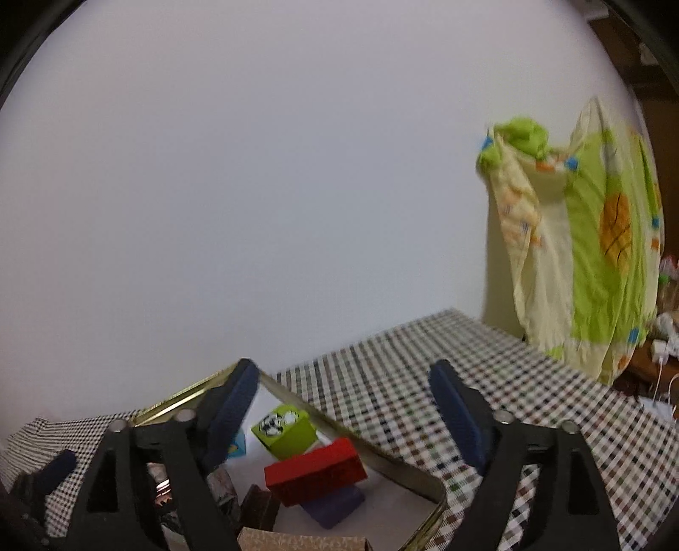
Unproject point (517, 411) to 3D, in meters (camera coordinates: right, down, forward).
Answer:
(0.161, 0.111, 0.182)

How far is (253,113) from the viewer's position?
271mm

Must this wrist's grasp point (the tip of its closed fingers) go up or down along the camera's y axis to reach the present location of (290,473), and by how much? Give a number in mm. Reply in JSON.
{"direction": "down", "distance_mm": 78}

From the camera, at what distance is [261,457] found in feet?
0.664

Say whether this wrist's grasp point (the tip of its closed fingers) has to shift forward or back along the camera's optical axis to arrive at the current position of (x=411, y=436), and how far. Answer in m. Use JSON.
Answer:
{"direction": "forward", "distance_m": 0.073}

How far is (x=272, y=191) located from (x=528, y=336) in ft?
1.420

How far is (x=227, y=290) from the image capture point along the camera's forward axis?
12.75 inches

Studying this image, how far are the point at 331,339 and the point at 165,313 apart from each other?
24.8 cm

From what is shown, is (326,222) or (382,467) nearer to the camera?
(382,467)

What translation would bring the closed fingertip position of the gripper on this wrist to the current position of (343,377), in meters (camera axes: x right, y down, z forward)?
(-0.001, 0.072, 0.188)

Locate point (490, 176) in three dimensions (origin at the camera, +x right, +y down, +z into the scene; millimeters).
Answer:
(261, -202, 376)

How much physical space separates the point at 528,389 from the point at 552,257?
0.285m

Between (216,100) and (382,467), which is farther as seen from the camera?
(216,100)

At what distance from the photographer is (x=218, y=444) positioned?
6.5 cm

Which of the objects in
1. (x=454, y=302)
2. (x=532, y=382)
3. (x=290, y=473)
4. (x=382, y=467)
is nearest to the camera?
(x=290, y=473)

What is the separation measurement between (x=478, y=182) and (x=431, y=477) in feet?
1.449

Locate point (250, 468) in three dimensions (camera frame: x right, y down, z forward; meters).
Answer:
(-0.086, 0.165, 0.190)

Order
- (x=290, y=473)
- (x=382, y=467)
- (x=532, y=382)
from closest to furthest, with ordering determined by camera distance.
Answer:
(x=290, y=473), (x=382, y=467), (x=532, y=382)

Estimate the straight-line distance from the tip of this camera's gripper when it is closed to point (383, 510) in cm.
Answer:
12.0

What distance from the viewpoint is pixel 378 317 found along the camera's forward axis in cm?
39.1

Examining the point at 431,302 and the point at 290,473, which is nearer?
the point at 290,473

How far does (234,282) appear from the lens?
1.065 feet

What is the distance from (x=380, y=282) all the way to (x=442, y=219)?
144mm

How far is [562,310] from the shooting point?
1.164 feet

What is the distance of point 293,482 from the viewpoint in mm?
129

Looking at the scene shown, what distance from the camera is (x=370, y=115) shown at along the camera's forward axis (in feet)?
1.021

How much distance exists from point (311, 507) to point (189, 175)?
373mm
